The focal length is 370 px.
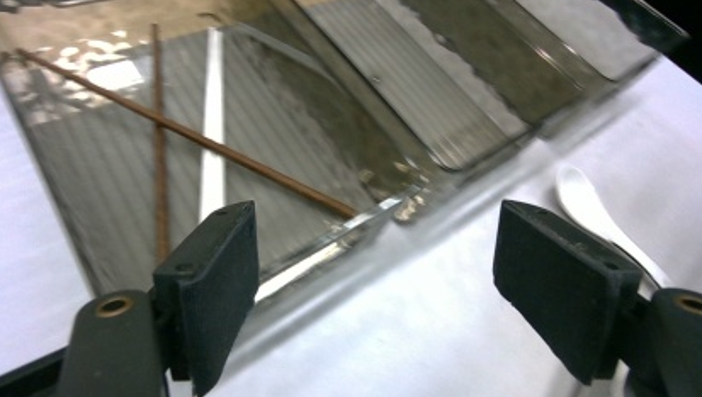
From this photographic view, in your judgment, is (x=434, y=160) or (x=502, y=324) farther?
(x=502, y=324)

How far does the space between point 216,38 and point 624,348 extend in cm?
33.6

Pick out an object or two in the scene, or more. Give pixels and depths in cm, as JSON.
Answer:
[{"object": "white chopstick", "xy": [213, 123], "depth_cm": 26.7}]

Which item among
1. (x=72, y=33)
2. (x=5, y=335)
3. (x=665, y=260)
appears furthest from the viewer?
(x=665, y=260)

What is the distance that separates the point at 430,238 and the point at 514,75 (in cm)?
16.8

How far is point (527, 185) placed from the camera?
31.5 centimetres

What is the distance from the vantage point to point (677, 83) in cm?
45.2

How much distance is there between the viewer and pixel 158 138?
25.3 centimetres

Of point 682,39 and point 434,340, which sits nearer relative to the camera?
point 434,340

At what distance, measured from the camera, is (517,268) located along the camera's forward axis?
0.298 ft

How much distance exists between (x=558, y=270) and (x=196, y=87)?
0.282m

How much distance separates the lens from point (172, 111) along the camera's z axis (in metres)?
0.269

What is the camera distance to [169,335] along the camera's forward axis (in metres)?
0.066

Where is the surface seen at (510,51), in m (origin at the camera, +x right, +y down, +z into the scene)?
(0.142, -0.130, 0.327)

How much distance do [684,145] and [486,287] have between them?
318mm

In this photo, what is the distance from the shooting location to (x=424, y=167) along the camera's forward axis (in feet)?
0.697

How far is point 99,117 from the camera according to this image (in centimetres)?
25.3

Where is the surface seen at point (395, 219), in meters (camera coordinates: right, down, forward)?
(0.032, 0.015, 0.269)
